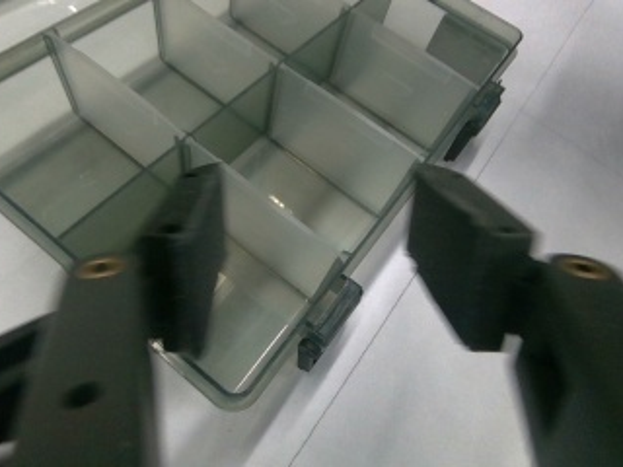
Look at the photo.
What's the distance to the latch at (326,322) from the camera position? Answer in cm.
approx. 11.9 centimeters

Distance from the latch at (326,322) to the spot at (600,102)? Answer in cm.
approx. 23.1 centimeters

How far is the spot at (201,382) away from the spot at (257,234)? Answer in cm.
approx. 5.7 centimeters

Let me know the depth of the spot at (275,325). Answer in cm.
approx. 15.1 centimeters

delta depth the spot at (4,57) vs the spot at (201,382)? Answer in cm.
approx. 3.0 centimeters

